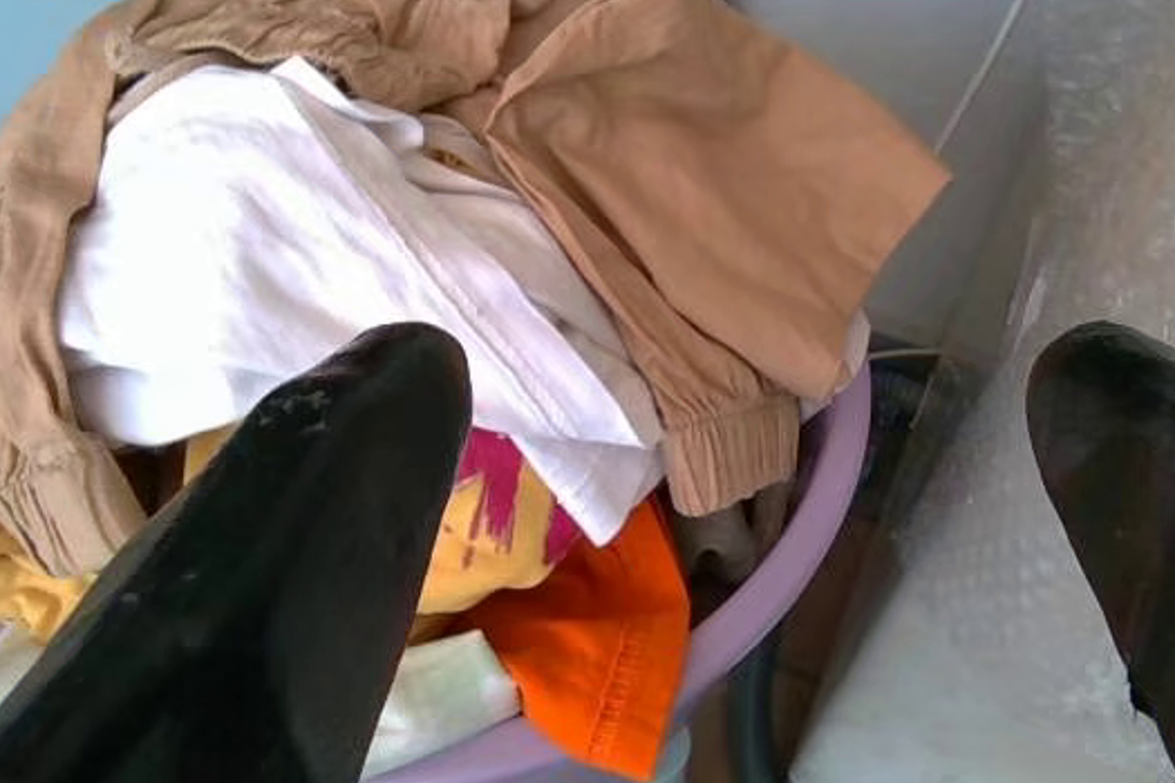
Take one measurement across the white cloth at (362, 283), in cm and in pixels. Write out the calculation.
Actual size ≈ 14.3 cm
Edge pixels: (76, 223), (615, 336)
Size in pixels = sqrt((615 - 76)^2 + (336 - 223)^2) = 551 px
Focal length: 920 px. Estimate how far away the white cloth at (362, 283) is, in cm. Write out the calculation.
Distance = focal length * actual size / size in pixels = 920 * 14.3 / 551 = 23.9 cm
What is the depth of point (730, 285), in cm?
30.3
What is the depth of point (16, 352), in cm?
21.5
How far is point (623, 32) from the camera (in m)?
0.30
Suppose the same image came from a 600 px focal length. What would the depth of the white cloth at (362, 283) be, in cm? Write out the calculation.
Distance = focal length * actual size / size in pixels = 600 * 14.3 / 551 = 15.6 cm
